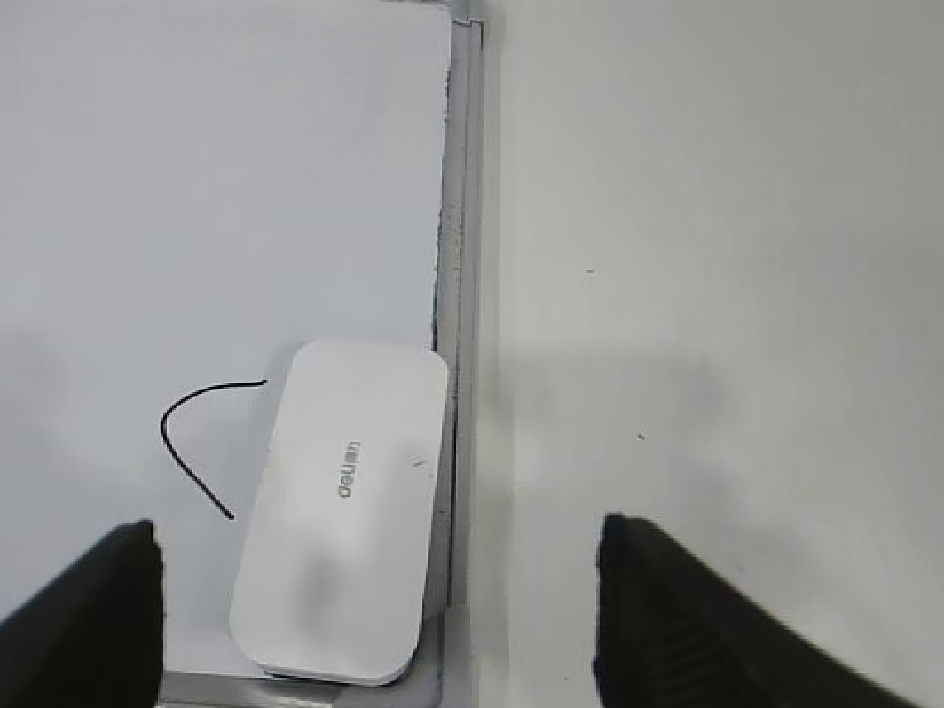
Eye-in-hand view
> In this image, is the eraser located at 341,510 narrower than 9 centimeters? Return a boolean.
true
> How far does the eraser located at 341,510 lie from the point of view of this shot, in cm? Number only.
30.0
